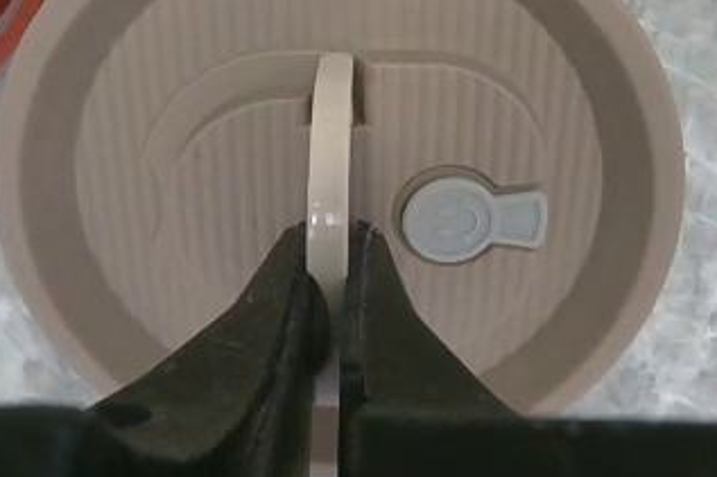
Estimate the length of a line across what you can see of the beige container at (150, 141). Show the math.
True span ≈ 10.8 cm
Edge pixels: (3, 104), (679, 133)
Span in pixels = √((679 - 3)² + (133 - 104)²) = 677 px
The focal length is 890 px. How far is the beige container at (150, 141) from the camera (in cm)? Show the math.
Distance from the camera = focal length × true span / span in pixels = 890 × 10.8 / 677 = 14.2 cm
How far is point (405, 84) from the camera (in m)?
0.142
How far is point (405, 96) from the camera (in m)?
0.143
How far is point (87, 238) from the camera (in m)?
0.156
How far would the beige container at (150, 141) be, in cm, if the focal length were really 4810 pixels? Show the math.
Distance from the camera = focal length × true span / span in pixels = 4810 × 10.8 / 677 = 76.7 cm
